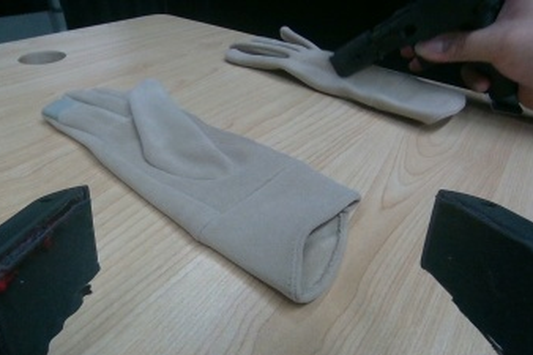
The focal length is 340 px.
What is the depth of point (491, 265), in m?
0.072
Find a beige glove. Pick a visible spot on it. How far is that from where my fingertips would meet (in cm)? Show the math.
Where the fingertips would meet: pixel (258, 209), depth: about 11.2 cm
Beige glove: pixel (385, 90), depth: about 30.1 cm
Forward = object depth - fingertip depth = 30.1 - 11.2 = 18.9 cm
Right of the fingertips: about 13.1 cm
Down from the fingertips: about -9.4 cm
Total distance = sqrt(forward^2 + right^2 + down^2) = sqrt(18.9^2 + 13.1^2 + (-9.4)^2) = 24.8 cm
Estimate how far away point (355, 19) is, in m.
0.453
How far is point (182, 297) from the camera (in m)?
0.147
